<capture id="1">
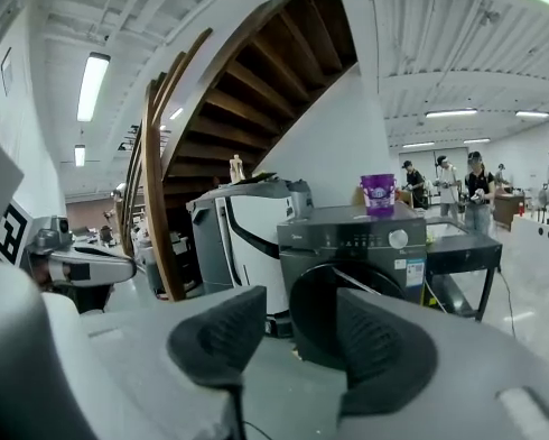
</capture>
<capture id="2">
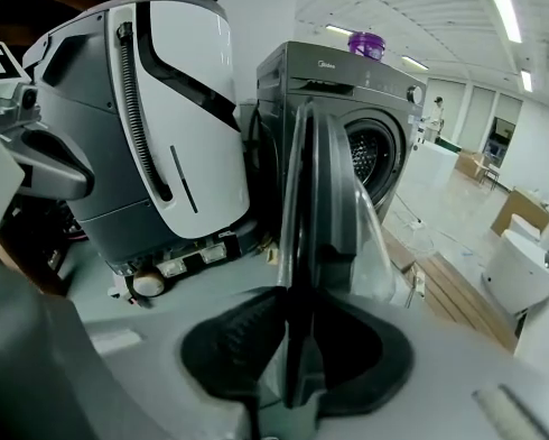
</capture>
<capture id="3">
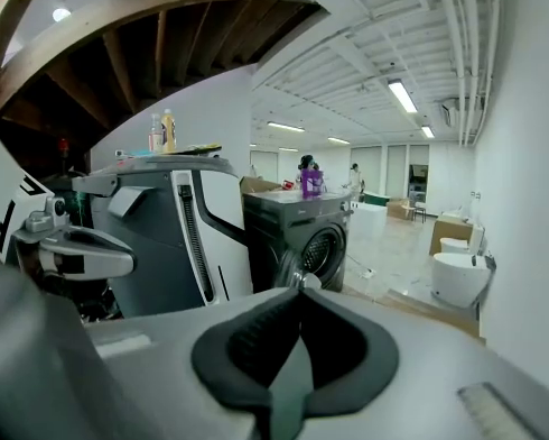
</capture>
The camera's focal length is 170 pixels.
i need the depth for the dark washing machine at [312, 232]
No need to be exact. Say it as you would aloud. nine hundred fifteen millimetres
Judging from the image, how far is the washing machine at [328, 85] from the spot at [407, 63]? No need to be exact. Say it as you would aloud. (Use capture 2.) five thousand nine hundred thirty-one millimetres
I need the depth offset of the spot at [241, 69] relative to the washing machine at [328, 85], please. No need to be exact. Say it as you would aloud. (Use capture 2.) eight hundred ninety-two millimetres
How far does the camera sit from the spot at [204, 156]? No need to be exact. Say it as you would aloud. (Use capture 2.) five hundred six millimetres
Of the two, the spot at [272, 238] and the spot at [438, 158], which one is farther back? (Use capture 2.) the spot at [438, 158]
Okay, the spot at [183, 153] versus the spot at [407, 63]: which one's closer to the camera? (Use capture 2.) the spot at [183, 153]
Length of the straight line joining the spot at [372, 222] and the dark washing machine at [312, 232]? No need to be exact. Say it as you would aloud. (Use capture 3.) two thousand seven hundred ninety-four millimetres
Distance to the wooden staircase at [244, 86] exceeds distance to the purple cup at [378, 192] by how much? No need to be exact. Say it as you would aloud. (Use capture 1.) five hundred sixty-three millimetres
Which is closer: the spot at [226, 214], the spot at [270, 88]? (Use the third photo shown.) the spot at [226, 214]
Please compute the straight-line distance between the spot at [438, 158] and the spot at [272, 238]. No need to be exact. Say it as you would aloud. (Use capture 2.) two thousand eight hundred eighty-six millimetres
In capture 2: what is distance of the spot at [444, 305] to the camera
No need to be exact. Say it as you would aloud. six hundred millimetres
